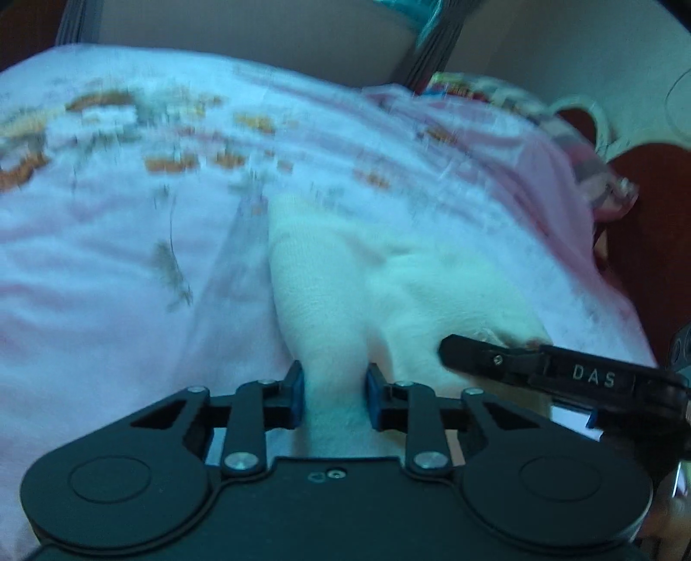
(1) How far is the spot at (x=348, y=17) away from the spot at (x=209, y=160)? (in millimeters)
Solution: 1596 mm
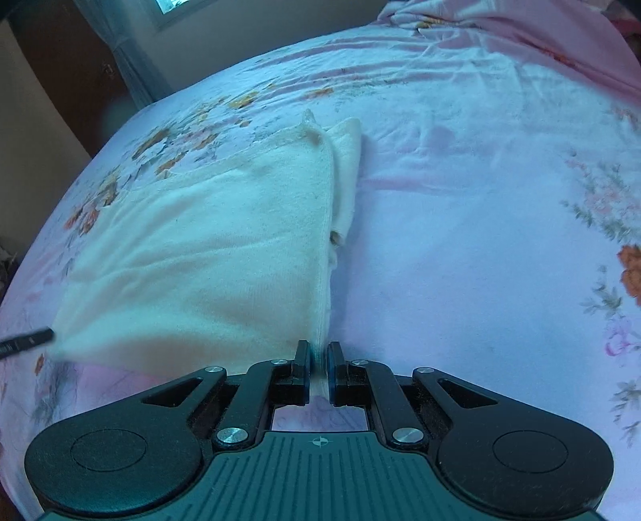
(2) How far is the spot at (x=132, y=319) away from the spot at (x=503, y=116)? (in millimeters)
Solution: 413 mm
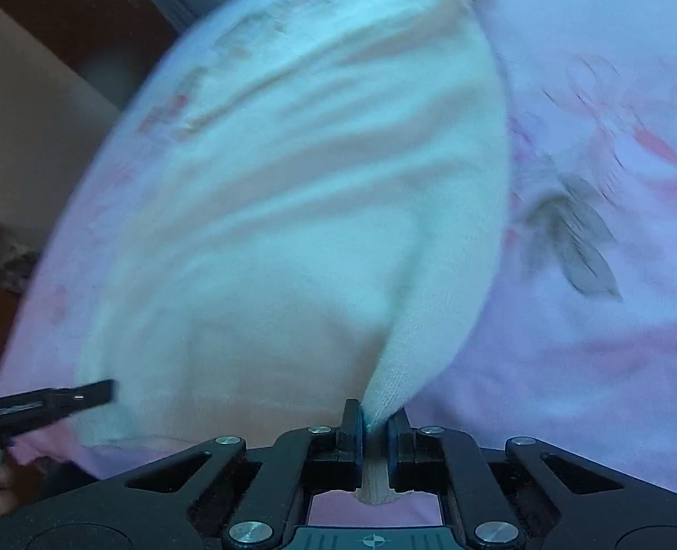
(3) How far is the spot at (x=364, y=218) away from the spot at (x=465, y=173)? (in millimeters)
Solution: 54 mm
